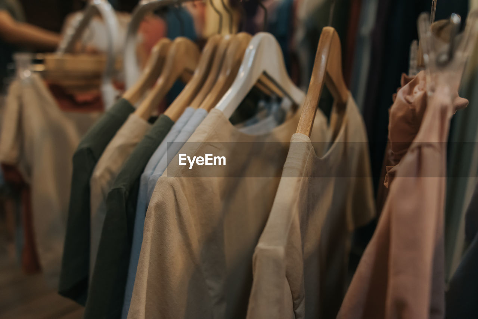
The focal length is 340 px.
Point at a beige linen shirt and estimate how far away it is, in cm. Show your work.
Position in the image: (109, 175)
Endpoints: (89, 272), (132, 114)
Size in the image = sqrt((132 - 89)^2 + (272 - 114)^2) = 164 px
Real size ≈ 25.8 cm
Distance = focal length * real size / size in the image = 340 * 25.8 / 164 = 53.5 cm
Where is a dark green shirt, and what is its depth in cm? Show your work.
Position in the image: (83, 202)
Endpoints: (67, 297), (118, 100)
Size in the image = sqrt((118 - 67)^2 + (297 - 100)^2) = 203 px
Real size ≈ 33.3 cm
Distance = focal length * real size / size in the image = 340 * 33.3 / 203 = 55.8 cm
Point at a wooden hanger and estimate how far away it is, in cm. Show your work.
Position in the image: (322, 76)
Endpoints: (309, 136), (336, 31)
Size in the image = sqrt((336 - 309)^2 + (136 - 31)^2) = 108 px
Real size ≈ 15.8 cm
Distance = focal length * real size / size in the image = 340 * 15.8 / 108 = 49.7 cm
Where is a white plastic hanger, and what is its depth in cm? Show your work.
Position in the image: (254, 68)
Endpoints: (221, 110), (281, 51)
Size in the image = sqrt((281 - 221)^2 + (110 - 51)^2) = 84 px
Real size ≈ 13.8 cm
Distance = focal length * real size / size in the image = 340 * 13.8 / 84 = 55.9 cm
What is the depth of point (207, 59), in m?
0.588
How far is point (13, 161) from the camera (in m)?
0.744
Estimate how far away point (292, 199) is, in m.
0.374
